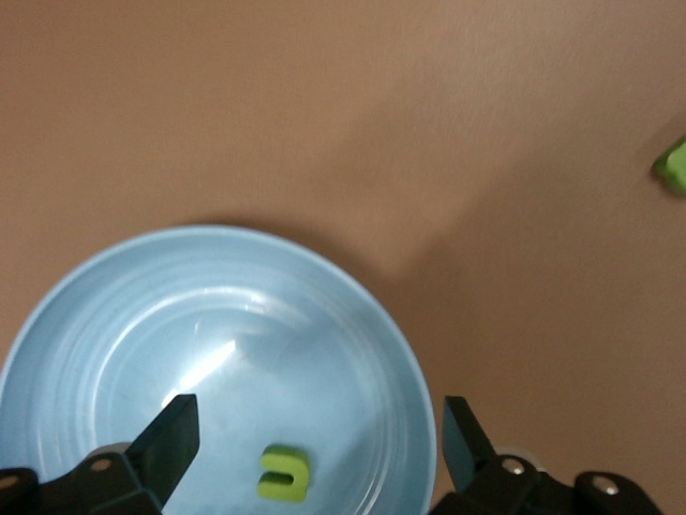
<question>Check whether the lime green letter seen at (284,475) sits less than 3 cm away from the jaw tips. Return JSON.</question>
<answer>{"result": false}</answer>
